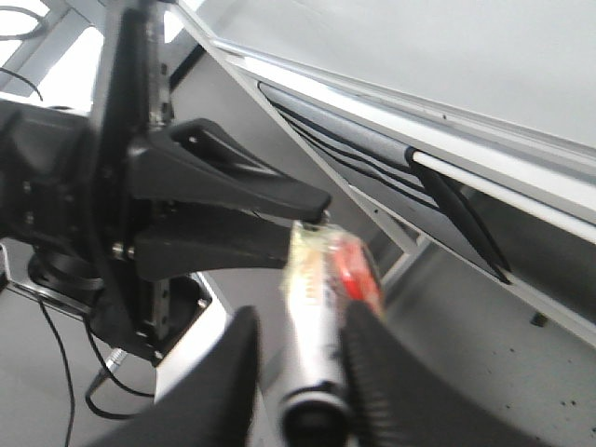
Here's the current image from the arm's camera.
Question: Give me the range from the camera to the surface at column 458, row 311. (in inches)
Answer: Approximately 45.7 in.

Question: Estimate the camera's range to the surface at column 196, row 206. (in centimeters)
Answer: Approximately 20.2 cm.

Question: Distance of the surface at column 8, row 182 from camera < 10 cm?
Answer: No.

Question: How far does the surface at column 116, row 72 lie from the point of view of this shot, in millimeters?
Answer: Approximately 177 mm.

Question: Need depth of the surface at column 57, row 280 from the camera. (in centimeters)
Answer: Approximately 41.0 cm.

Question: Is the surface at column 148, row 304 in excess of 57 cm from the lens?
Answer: No.

